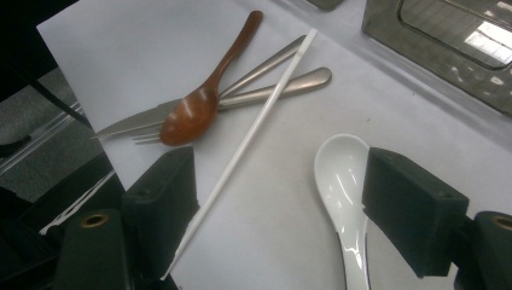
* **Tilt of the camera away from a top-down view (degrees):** 27
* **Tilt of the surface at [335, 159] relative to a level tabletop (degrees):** 31
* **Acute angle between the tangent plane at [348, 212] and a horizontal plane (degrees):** 6
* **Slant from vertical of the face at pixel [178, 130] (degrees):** 81
